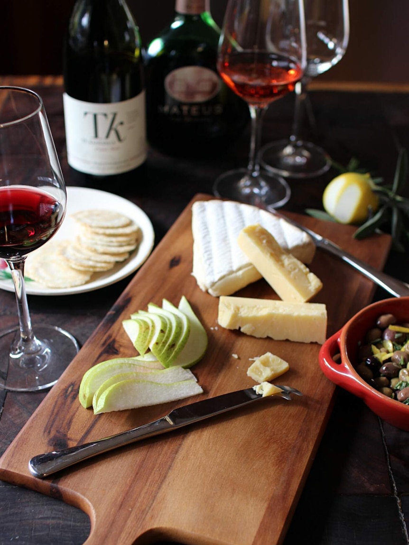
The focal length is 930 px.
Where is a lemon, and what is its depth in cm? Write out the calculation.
Position in the image: (350, 198)
Opposite edges: (323, 205), (373, 192)
Size in the image = sqrt((373 - 323)^2 + (205 - 192)^2) = 52 px
Physical size: about 5.2 cm
Distance = focal length * physical size / size in the image = 930 * 5.2 / 52 = 93.0 cm
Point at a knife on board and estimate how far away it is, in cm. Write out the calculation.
Position in the image: (150, 428)
Opposite edges: (28, 467), (299, 391)
Size in the image = sqrt((299 - 28)^2 + (467 - 391)^2) = 281 px
Physical size: about 20.9 cm
Distance = focal length * physical size / size in the image = 930 * 20.9 / 281 = 69.2 cm
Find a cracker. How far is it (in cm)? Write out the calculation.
Position in the image: (53, 269)
Opposite edges: (27, 258), (86, 281)
Size in the image = sqrt((86 - 27)^2 + (281 - 258)^2) = 63 px
Physical size: about 5.8 cm
Distance = focal length * physical size / size in the image = 930 * 5.8 / 63 = 85.6 cm
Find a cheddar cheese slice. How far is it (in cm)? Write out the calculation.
Position in the image: (274, 318)
Opposite edges: (218, 310), (325, 326)
Size in the image = sqrt((325 - 218)^2 + (326 - 310)^2) = 108 px
Physical size: about 9.1 cm
Distance = focal length * physical size / size in the image = 930 * 9.1 / 108 = 78.4 cm
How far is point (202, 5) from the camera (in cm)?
98.8
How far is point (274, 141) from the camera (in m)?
1.13
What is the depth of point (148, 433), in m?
0.69
